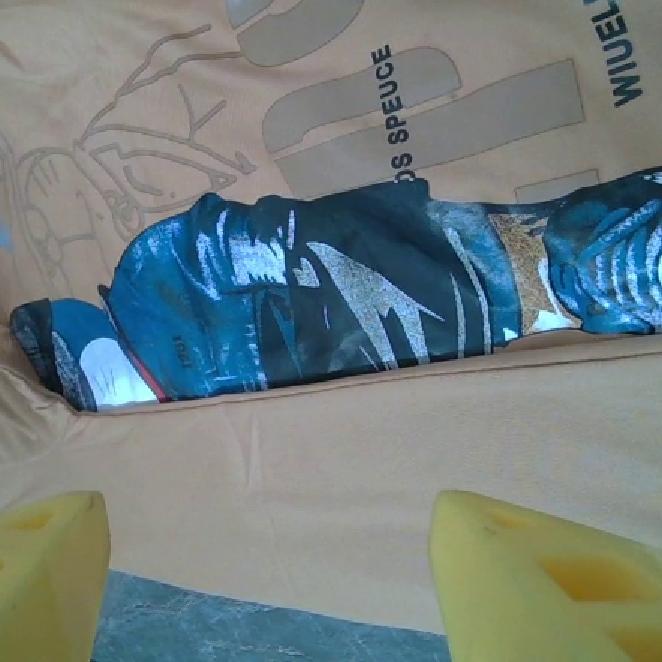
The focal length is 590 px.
**Question:** Please state the horizontal and vertical adjustment that aligns the gripper's axis with the t-shirt at <108, 84>.
**Answer:** Left by 7.0 centimeters, up by 4.5 centimeters

**Question:** how far do the fingers have to go forward to get to the t-shirt at <108, 84>
**Answer:** 20.1 centimeters

